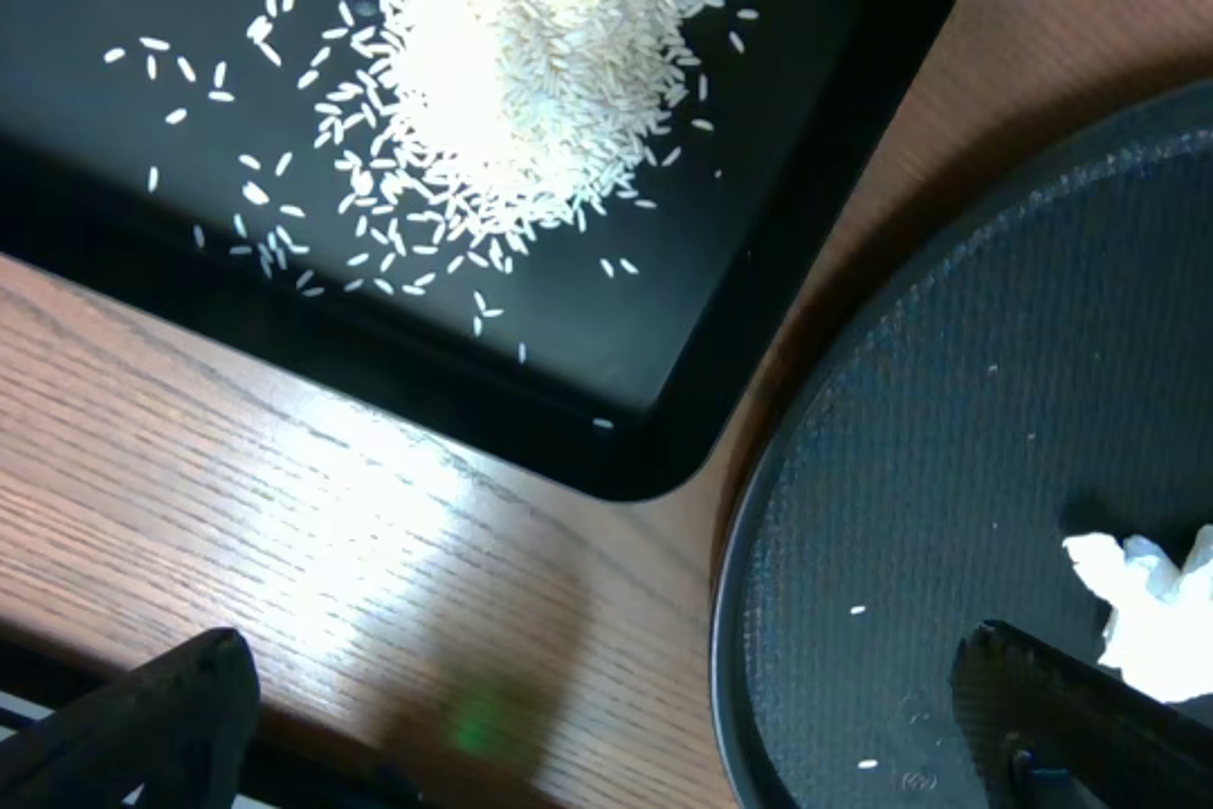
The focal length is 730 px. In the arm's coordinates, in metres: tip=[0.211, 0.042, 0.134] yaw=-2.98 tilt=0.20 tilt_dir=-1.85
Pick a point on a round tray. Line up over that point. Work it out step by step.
Round tray: at (1063, 389)
Going straight down, the gripper lands at: (566, 387)
Gap right in the picture ~ 0.168 m
Gap up in the picture ~ -0.002 m
Picture right, in the arm's axes = (cos(yaw), sin(yaw)) = (cos(-2.98), sin(-2.98)) = (-0.987, -0.161)
Picture up, in the arm's axes = (-sin(yaw), cos(yaw)) = (0.161, -0.987)
Move = gap right * picture right + gap up * picture up = 0.168 * (-0.987, -0.161) + (-0.002) * (0.161, -0.987) = (-0.166, -0.025) m
New position = tip + move = (0.211, 0.042) + (-0.166, -0.025) = (0.045, 0.017) m
Distance to move = sqrt((-0.166)**2 + (-0.025)**2) = 0.168 m
Lined up before the move (within 0.02 m)? 0.168 >= 0.02, so no
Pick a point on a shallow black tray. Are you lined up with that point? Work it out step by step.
Shallow black tray: at (25, 133)
Going straight down, the gripper lands at: (566, 387)
Gap right in the picture ~ -0.150 m
Gap up in the picture ~ 0.075 m
Picture right, in the arm's axes = (cos(yaw), sin(yaw)) = (cos(-2.98), sin(-2.98)) = (-0.987, -0.161)
Picture up, in the arm's axes = (-sin(yaw), cos(yaw)) = (0.161, -0.987)
Move = gap right * picture right + gap up * picture up = -0.150 * (-0.987, -0.161) + 0.075 * (0.161, -0.987) = (0.160, -0.050) m
New position = tip + move = (0.211, 0.042) + (0.160, -0.050) = (0.371, -0.008) m
Distance to move = sqrt(0.160**2 + (-0.050)**2) = 0.168 m
Lined up (within 0.02 m)? 0.168 >= 0.02, so no
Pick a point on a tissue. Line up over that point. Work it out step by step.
Tissue: at (1193, 632)
Going straight down, the gripper lands at: (566, 387)
Gap right in the picture ~ 0.215 m
Gap up in the picture ~ -0.084 m
Picture right, in the arm's axes = (cos(yaw), sin(yaw)) = (cos(-2.98), sin(-2.98)) = (-0.987, -0.161)
Picture up, in the arm's axes = (-sin(yaw), cos(yaw)) = (0.161, -0.987)
Move = gap right * picture right + gap up * picture up = 0.215 * (-0.987, -0.161) + (-0.084) * (0.161, -0.987) = (-0.226, 0.048) m
New position = tip + move = (0.211, 0.042) + (-0.226, 0.048) = (-0.015, 0.090) m
Distance to move = sqrt((-0.226)**2 + 0.048**2) = 0.231 m
Lined up before the move (within 0.02 m)? 0.231 >= 0.02, so no
